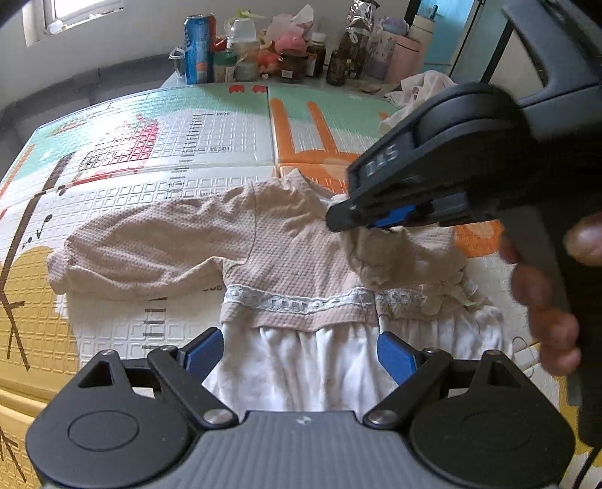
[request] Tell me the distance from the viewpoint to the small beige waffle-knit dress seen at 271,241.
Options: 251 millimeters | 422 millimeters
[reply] 251 millimeters
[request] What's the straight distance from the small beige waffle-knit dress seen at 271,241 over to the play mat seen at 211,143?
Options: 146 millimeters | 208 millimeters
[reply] 208 millimeters
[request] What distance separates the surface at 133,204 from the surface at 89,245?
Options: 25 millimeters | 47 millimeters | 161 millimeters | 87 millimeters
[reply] 87 millimeters
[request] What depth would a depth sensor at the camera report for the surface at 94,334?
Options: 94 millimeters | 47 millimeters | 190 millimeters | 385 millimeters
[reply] 190 millimeters
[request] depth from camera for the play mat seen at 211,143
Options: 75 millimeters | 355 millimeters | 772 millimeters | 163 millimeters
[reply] 355 millimeters
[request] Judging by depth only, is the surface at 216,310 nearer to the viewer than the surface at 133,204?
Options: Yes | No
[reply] Yes
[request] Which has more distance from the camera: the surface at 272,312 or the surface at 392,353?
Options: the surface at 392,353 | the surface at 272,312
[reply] the surface at 272,312
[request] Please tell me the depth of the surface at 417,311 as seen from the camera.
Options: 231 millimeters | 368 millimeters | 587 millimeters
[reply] 231 millimeters
